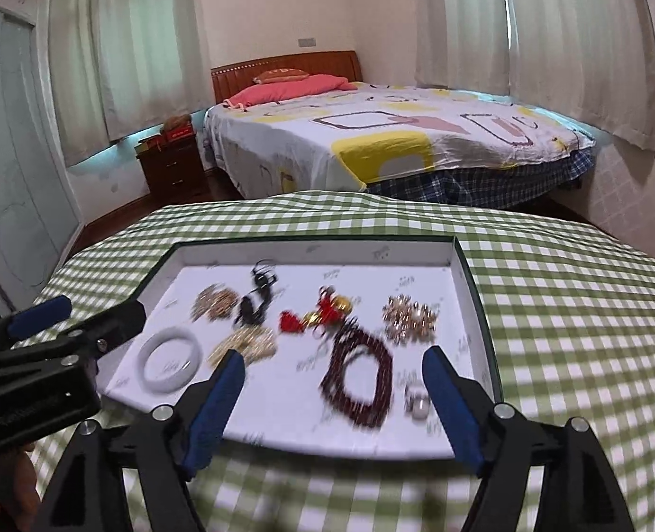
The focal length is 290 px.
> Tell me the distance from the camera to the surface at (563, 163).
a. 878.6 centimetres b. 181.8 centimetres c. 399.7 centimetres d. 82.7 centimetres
d.
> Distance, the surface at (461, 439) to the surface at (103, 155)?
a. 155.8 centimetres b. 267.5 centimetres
b.
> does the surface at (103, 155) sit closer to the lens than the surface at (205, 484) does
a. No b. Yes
a.
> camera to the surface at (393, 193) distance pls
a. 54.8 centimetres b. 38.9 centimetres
a.
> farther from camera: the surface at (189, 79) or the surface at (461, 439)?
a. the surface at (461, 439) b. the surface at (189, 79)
b.
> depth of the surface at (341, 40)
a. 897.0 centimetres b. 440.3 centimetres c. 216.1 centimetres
c.
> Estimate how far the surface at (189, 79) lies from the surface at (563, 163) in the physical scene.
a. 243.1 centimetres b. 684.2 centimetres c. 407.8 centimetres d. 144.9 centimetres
a.
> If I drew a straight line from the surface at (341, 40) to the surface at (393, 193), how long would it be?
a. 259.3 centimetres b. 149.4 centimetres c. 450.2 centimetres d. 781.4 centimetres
a.
